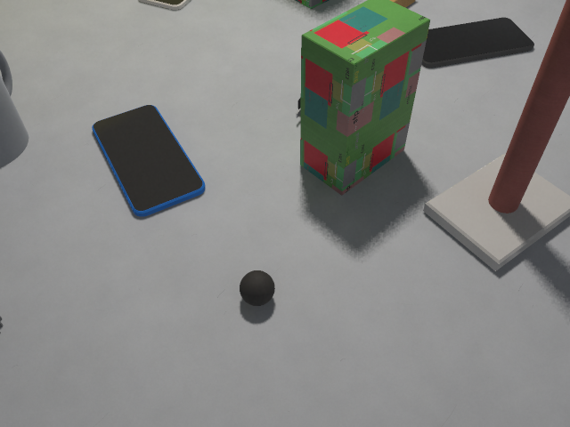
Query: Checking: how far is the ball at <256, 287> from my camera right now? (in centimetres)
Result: 45.9 cm
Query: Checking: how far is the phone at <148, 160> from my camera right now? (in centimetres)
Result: 58.8 cm
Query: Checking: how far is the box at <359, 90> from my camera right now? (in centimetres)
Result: 47.1 cm
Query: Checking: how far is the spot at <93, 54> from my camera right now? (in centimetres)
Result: 73.3 cm
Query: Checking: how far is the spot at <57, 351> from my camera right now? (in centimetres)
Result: 45.5 cm
